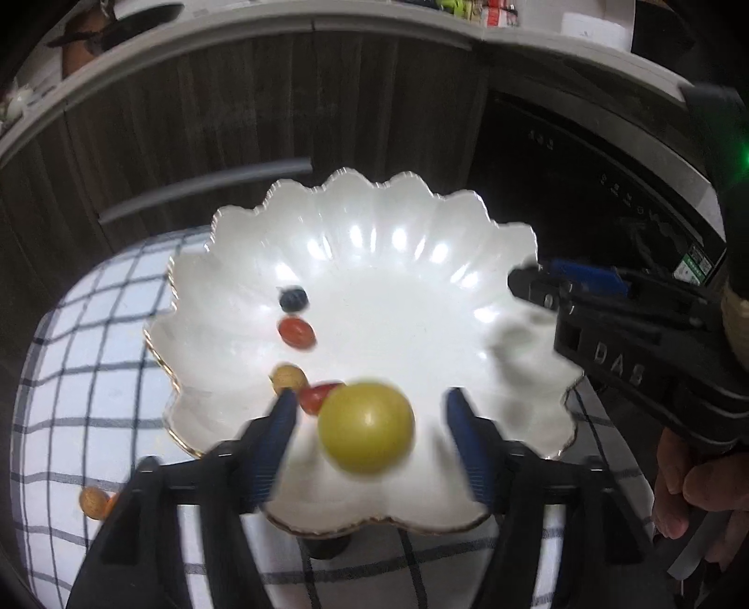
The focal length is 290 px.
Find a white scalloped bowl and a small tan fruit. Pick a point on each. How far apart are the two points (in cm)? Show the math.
White scalloped bowl: pixel (422, 263), depth: about 25.9 cm
Small tan fruit: pixel (287, 377), depth: about 16.6 cm
Difference in the image plane: about 13.1 cm
Depth difference = 25.9 - 16.6 = 9.3 cm
Distance = sqrt(difference in the image plane^2 + depth difference^2) = sqrt(13.1^2 + 9.3^2) = 16.1 cm
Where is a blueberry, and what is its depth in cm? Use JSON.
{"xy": [294, 300], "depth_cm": 21.6}
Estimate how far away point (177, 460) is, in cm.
14.4
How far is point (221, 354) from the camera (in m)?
0.172
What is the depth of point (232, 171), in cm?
53.5
